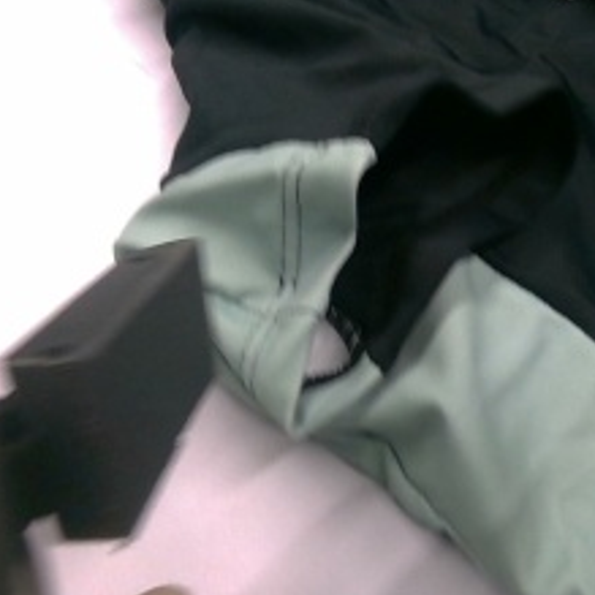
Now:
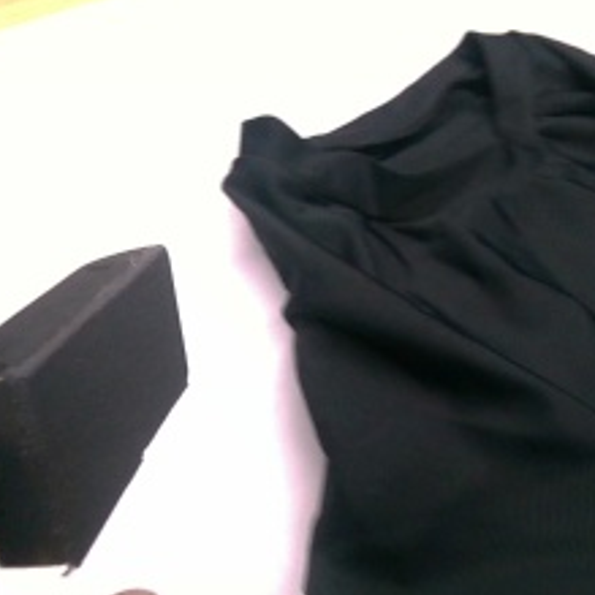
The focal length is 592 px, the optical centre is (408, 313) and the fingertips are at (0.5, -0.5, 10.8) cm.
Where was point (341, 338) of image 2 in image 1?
[210, 28]
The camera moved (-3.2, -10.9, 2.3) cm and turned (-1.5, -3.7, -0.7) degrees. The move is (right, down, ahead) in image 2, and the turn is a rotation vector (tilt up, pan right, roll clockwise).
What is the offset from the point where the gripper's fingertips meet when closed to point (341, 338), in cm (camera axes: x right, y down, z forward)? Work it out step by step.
Same point in image 1: (210, 28)
Lens distortion: small
With the camera's turn undone = (210, 28) rotated by (1.5, 3.7, 0.7) degrees = (253, 12)
Parallax in y = 12 - 338 = -326 px
Pixels from centre = 12 - 313 = -301 px
Depth = (focal length * move down - pixels from centre * move ahead) / parallax = (592 * (-10.9) - (-301) * 2.3) / (-326) = (-6452.8 - (-692.3)) / (-326) = -5760.5 / (-326) = 17.7 cm
Right of the camera = (x - centre x) * depth / focal length = (341 - 408) * 17.7 / 592 = -2.0 cm
Down from the camera = (y - centre y) * depth / focal length = (338 - 313) * 17.7 / 592 = 0.7 cm
Offset = (right, down, depth) - fingertips = (-2.0, 0.7, 17.7) - (0.5, -0.5, 10.8) = (-2.5, 1.2, 6.9) cm
Would the fingertips close on that exact spot? no
